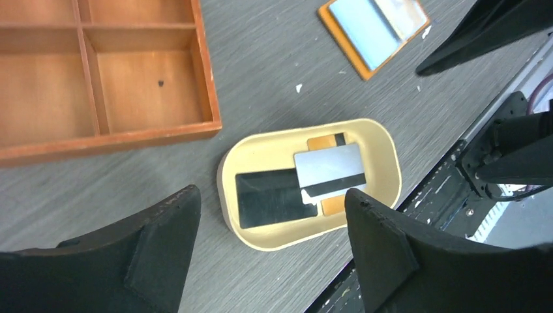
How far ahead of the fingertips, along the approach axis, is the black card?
6.5cm
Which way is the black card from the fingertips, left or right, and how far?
left 0.2cm
